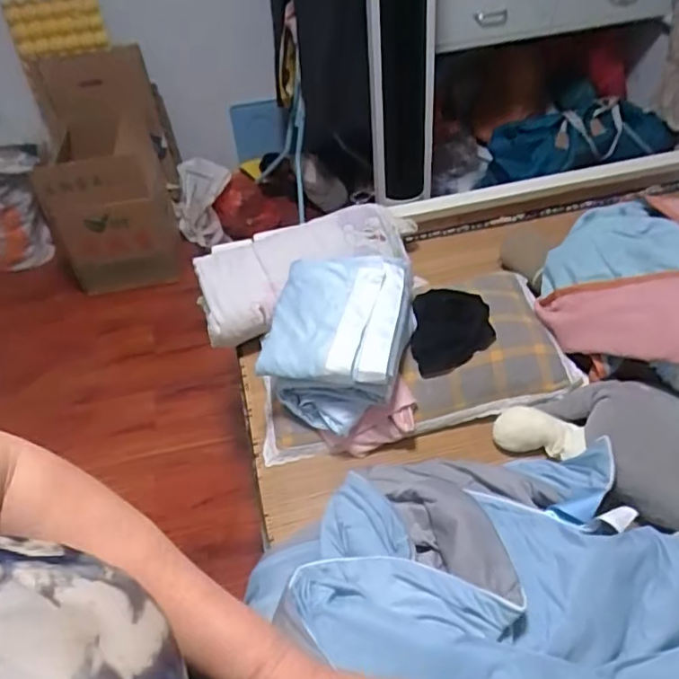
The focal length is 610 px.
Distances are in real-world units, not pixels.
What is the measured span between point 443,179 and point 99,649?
200.6cm

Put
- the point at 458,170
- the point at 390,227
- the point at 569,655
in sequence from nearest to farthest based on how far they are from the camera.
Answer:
the point at 569,655
the point at 390,227
the point at 458,170

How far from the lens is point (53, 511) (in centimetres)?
35.3

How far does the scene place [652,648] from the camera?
0.756m

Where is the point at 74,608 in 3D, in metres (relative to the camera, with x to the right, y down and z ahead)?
(-0.114, 0.116, 0.260)

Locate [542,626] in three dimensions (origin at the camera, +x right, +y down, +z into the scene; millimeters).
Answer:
(253, 357, 752)

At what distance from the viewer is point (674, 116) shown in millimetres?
1805

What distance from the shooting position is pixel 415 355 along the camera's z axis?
1081mm

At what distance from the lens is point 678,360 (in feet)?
2.963

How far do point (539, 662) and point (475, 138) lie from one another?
179.4cm

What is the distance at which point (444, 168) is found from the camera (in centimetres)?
206.2

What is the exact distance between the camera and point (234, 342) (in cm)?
119.7

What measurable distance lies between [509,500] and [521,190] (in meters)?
0.843

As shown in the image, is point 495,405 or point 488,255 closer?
point 495,405

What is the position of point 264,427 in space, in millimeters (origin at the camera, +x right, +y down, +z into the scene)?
(-136, 160, 1097)

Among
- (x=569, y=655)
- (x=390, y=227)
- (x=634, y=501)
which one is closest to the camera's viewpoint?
(x=569, y=655)

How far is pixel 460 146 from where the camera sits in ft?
6.927

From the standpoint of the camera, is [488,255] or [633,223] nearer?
[633,223]

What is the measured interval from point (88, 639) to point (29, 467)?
5.76 inches

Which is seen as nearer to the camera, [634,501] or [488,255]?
[634,501]

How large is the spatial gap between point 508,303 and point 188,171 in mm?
1457

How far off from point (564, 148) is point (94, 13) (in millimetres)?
1547

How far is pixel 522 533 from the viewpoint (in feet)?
2.752
